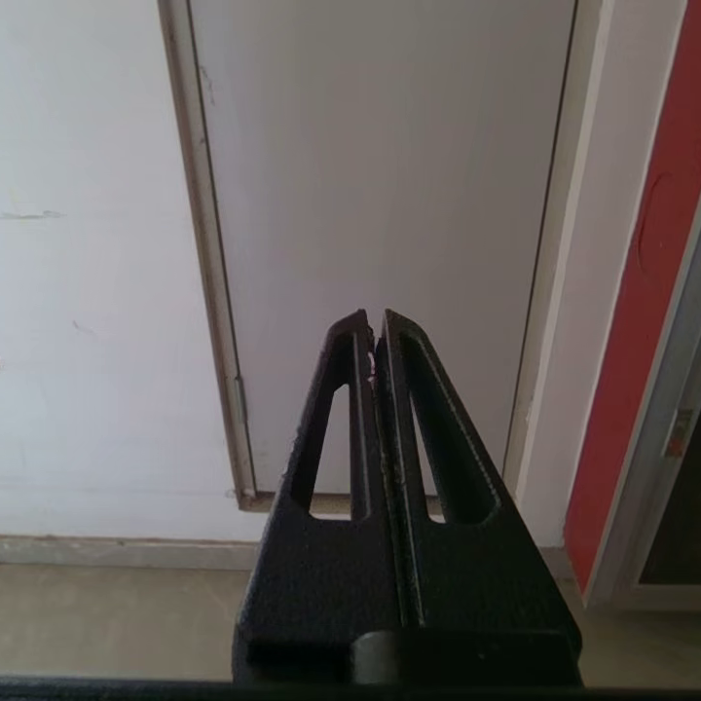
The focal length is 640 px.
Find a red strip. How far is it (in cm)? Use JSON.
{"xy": [652, 273], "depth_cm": 86.8}
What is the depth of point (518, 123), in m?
0.906
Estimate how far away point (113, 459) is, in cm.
130.5
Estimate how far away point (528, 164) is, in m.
0.936
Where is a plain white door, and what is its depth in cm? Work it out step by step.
Pixel: (375, 196)
Endpoints: (223, 245), (537, 245)
Apparent size = 537 - 223 = 314 px
Real size ≈ 50.5 cm
Depth = focal length × real size / apparent size = 640 × 50.5 / 314 = 102.9 cm
